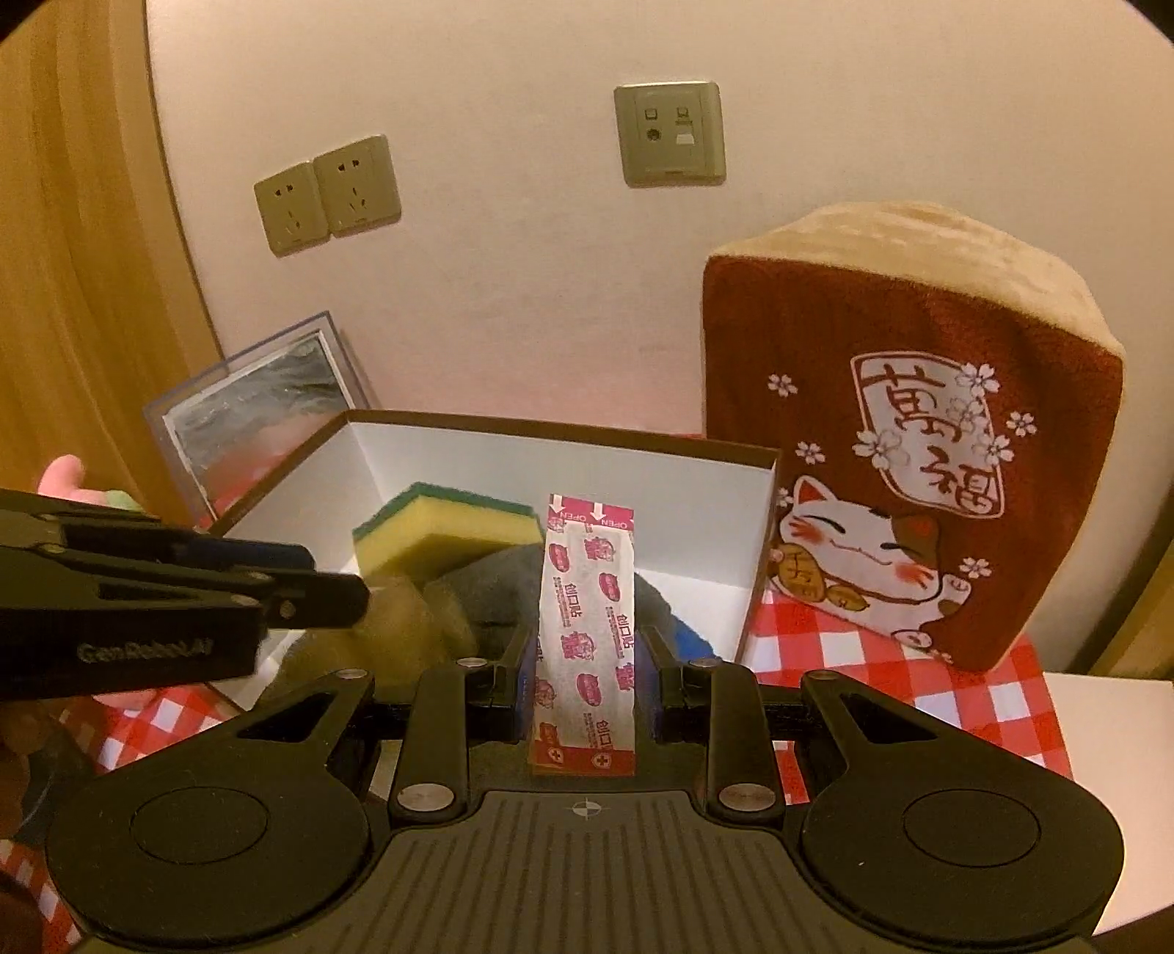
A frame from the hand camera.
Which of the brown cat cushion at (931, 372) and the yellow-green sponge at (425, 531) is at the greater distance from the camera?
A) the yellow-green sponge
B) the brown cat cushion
A
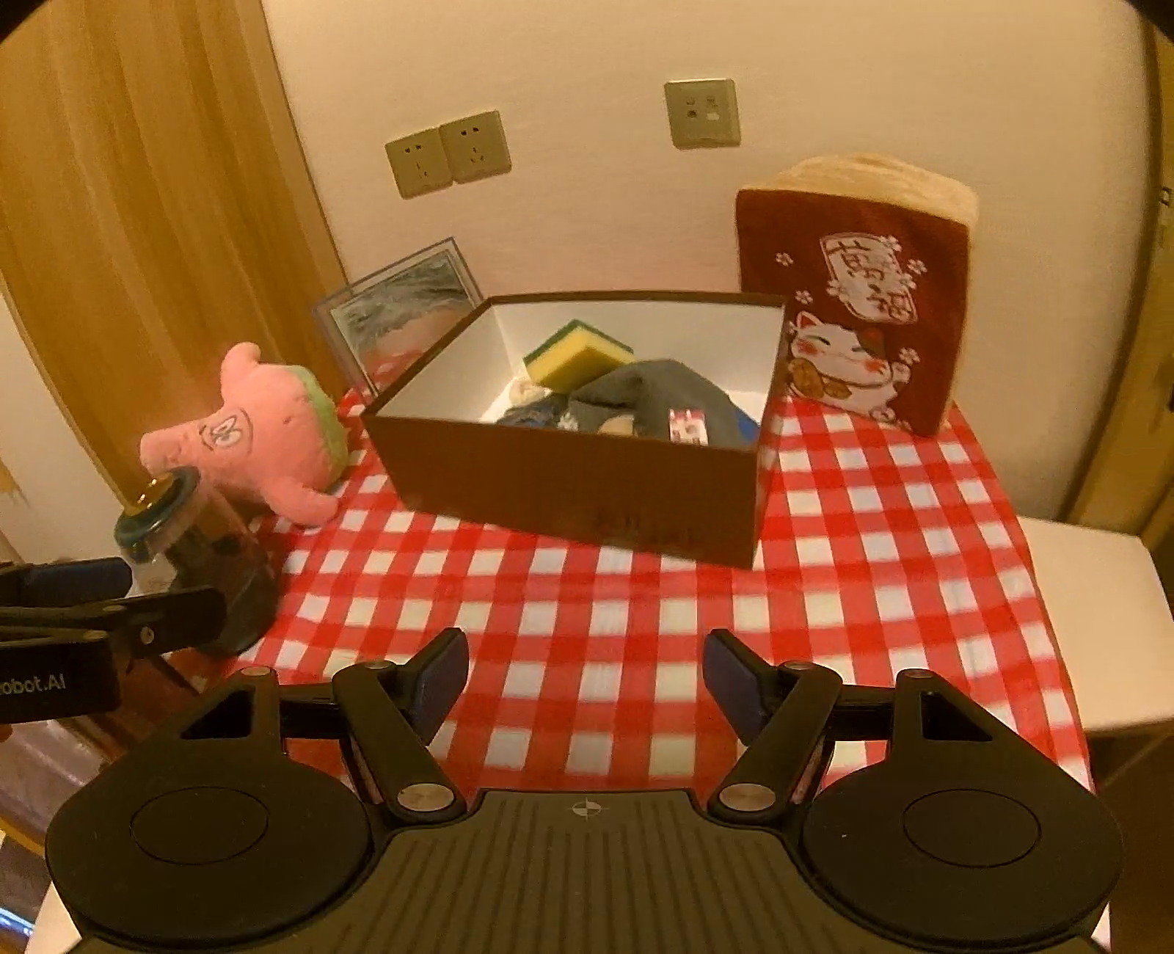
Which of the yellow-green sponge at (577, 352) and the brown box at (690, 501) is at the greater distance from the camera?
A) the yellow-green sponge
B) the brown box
A
